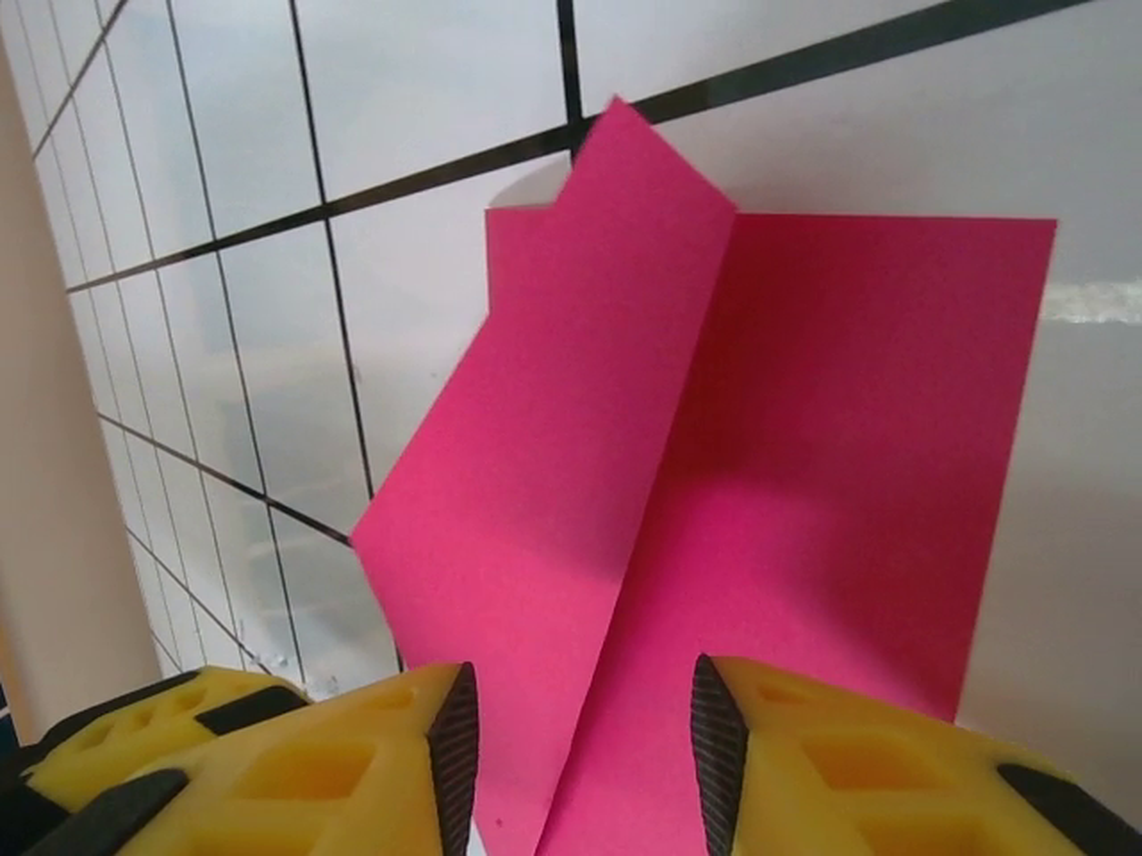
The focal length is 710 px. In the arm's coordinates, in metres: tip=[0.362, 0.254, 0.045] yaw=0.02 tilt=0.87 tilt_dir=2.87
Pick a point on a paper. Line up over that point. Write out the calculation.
Paper: at (786, 464)
Where the gripper would land: (729, 616)
Error right in the image: about 0.010 m
Error up in the image: about 0.028 m
Image right, in the arm's axes = (cos(yaw), sin(yaw)) = (cos(0.02), sin(0.02)) = (1.000, 0.020)
Image up, in the arm's axes = (-sin(yaw), cos(yaw)) = (-0.020, 1.000)
Move = error right * image right + error up * image up = 0.010 * (1.000, 0.020) + 0.028 * (-0.020, 1.000) = (0.009, 0.028) m
New position = tip + move = (0.362, 0.254) + (0.009, 0.028) = (0.371, 0.282) m
Length of the move = sqrt(0.009^2 + 0.028^2) = 0.029 m
Lined up to begin with (within 0.02 m)? 0.029 >= 0.02, so no
